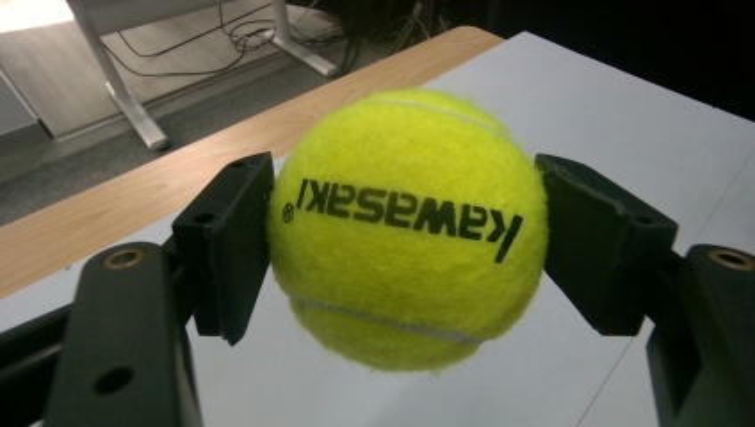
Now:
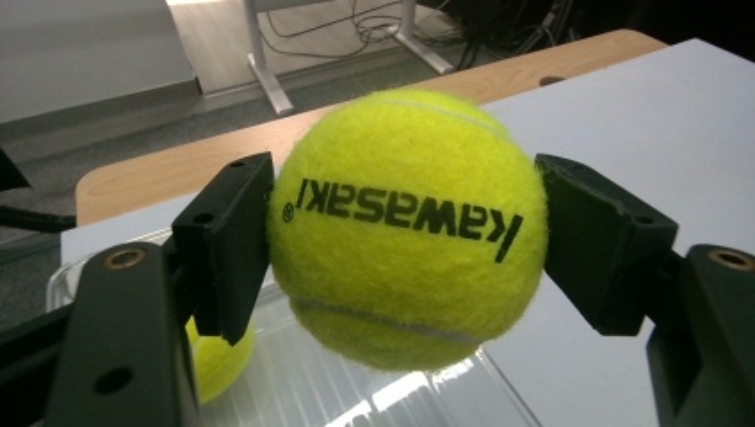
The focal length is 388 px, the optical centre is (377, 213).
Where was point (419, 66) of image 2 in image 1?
[303, 71]
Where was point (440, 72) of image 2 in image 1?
[324, 73]
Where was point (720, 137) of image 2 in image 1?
[550, 143]
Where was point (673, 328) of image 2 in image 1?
on the gripper
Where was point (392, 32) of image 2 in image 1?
[269, 37]
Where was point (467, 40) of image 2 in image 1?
[347, 35]
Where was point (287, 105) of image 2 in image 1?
[159, 136]
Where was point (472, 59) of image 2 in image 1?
[356, 55]
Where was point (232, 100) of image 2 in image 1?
[93, 139]
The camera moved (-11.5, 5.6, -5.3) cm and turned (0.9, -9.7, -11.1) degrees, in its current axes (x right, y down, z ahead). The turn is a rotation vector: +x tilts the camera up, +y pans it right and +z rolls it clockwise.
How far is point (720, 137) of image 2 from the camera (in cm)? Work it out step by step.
Match in image 1: (550, 143)
Lens distortion: small
Corrected for the turn = (550, 143) rotated by (-0.9, 9.7, 11.1) degrees = (646, 187)
Parallax in x = 646 - 720 = -74 px
Pixels from centre = 646 - 377 = 269 px
Depth = (focal length * move right - pixels from centre * move ahead) / parallax = (388 * (-11.5) - 269 * (-5.3)) / (-74) = (-4462 - (-1425.7)) / (-74) = -3036.3 / (-74) = 41.0 cm
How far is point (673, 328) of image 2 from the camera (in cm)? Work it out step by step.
Match in image 1: it moves with the camera, so can't triangulate
Depth by eye ~ 7.1 cm
